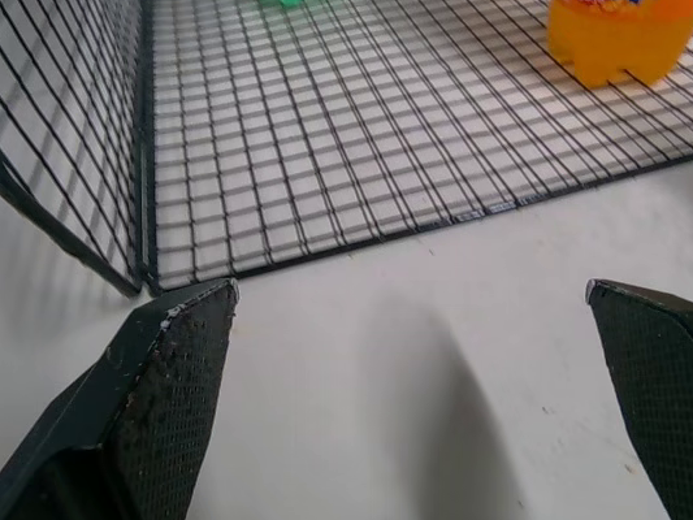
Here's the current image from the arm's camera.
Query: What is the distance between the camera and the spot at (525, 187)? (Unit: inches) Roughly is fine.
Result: 7in
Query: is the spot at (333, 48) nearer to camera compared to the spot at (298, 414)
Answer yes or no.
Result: No
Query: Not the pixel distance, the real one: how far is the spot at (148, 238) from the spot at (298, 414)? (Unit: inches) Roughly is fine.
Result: 4in
